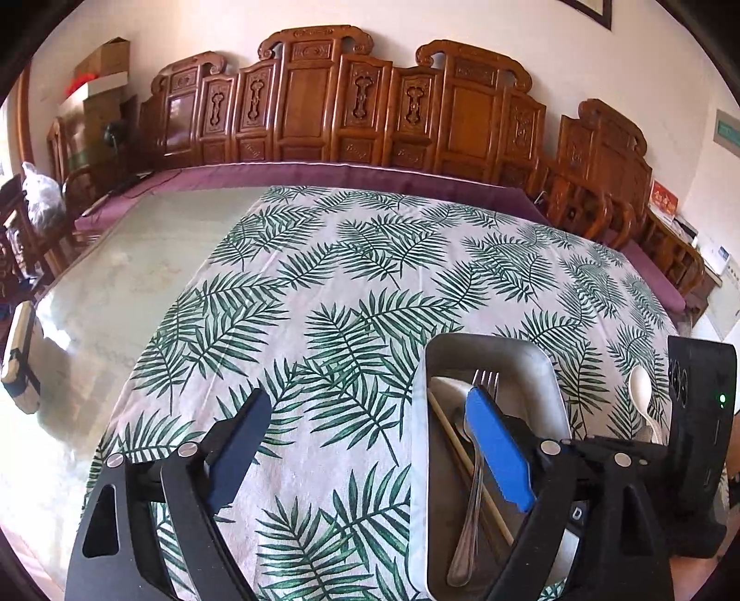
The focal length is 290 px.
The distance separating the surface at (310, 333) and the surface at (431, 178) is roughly ninety-four centimetres.
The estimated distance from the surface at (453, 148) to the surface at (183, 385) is one hundred twenty-two centimetres.
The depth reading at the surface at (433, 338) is twenty-two centimetres.
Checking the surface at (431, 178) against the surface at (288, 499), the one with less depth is the surface at (288, 499).
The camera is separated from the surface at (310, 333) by twenty-nine centimetres.
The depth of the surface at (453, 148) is one hundred one centimetres.
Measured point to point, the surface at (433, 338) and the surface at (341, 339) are ten centimetres apart.
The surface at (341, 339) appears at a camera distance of twenty-eight centimetres.
